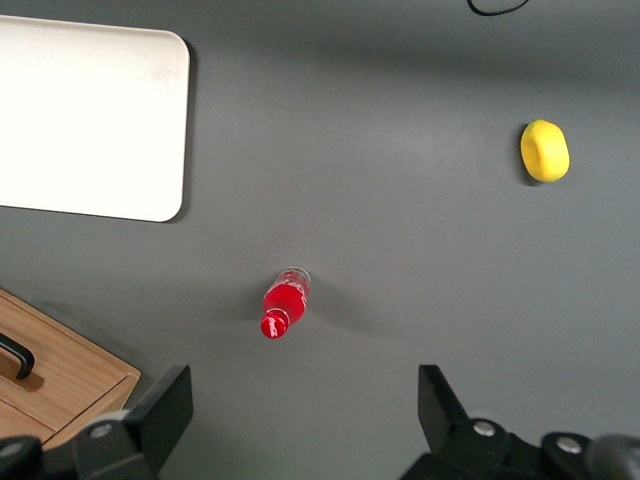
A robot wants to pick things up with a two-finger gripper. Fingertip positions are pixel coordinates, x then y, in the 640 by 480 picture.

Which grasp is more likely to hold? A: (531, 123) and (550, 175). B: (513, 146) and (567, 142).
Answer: B

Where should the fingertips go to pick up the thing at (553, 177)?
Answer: [[537, 183], [546, 118]]

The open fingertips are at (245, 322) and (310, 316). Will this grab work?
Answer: Yes

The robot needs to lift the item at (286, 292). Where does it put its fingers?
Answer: [[247, 305], [309, 310]]

